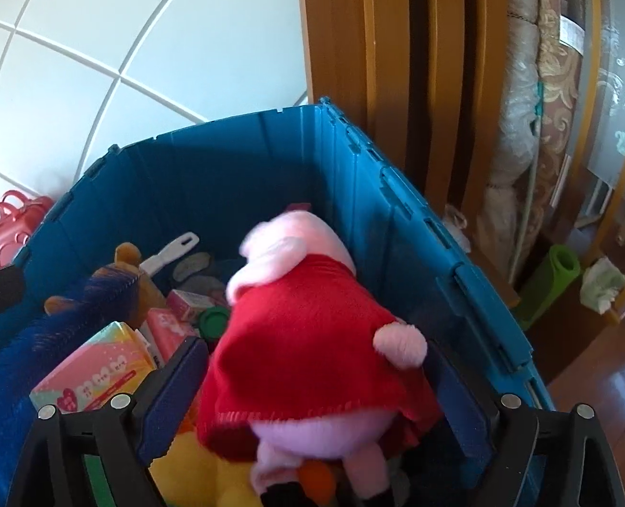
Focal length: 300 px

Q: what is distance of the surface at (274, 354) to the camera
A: Roughly 0.100m from the viewpoint.
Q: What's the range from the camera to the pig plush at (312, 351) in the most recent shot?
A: Looks like 0.100m.
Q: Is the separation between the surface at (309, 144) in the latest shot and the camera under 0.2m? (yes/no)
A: No
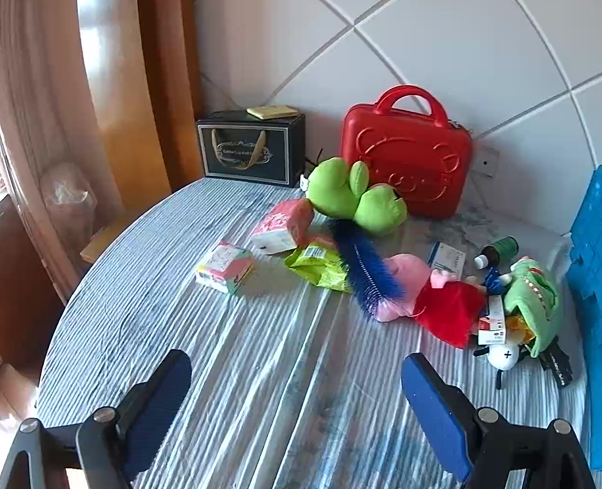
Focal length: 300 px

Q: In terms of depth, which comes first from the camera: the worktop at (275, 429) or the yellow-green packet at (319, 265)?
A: The worktop is in front.
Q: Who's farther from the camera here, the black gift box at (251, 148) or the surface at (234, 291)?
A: The black gift box at (251, 148) is the farther one.
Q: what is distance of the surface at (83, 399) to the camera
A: Looks like 0.303m.
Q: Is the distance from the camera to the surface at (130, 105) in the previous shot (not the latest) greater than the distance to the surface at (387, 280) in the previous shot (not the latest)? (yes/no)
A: Yes
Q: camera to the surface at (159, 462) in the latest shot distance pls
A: I'd say 0.256m.
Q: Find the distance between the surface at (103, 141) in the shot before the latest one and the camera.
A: 0.543m, roughly.
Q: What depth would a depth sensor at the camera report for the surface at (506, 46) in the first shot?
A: Roughly 0.457m.
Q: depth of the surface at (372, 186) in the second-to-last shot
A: Depth: 0.243m.
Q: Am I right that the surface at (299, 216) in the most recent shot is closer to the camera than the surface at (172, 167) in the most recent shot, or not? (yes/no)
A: Yes
